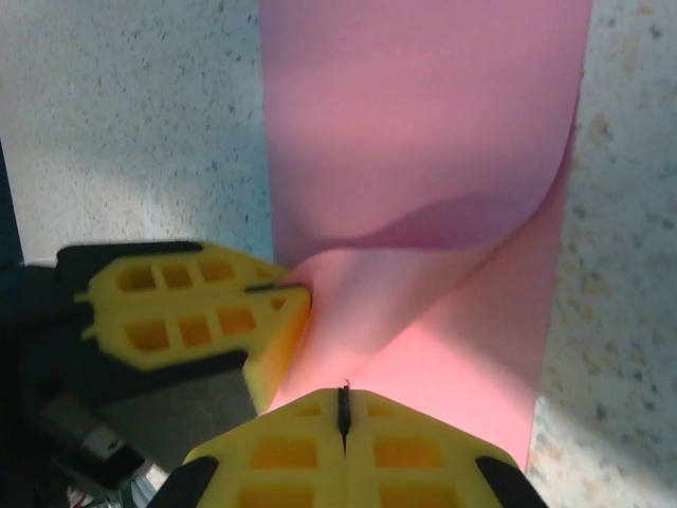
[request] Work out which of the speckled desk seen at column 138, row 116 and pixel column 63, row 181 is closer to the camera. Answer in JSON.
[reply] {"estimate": "speckled desk seen at column 138, row 116"}
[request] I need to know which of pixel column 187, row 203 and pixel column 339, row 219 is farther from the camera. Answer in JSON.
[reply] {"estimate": "pixel column 187, row 203"}
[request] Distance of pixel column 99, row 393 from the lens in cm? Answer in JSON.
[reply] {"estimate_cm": 8.9}
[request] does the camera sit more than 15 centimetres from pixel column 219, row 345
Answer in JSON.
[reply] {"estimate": false}
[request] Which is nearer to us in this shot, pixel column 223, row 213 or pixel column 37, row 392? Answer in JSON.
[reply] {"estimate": "pixel column 37, row 392"}
